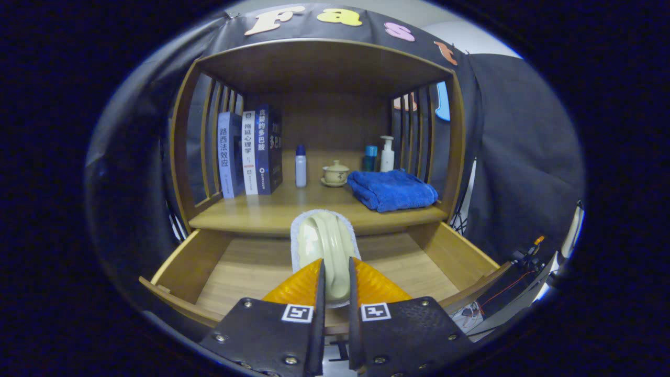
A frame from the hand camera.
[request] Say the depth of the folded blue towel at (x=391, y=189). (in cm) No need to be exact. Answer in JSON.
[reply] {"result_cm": 33}
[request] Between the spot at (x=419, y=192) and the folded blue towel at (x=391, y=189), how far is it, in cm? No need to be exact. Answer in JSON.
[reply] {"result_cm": 7}
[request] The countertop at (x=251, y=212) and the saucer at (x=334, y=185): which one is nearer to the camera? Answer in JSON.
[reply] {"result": "countertop"}
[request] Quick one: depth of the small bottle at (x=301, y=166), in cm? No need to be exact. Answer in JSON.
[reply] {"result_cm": 46}
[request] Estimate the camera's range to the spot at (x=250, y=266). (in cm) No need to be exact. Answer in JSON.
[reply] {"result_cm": 29}
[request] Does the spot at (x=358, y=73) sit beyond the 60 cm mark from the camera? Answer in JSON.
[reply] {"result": false}
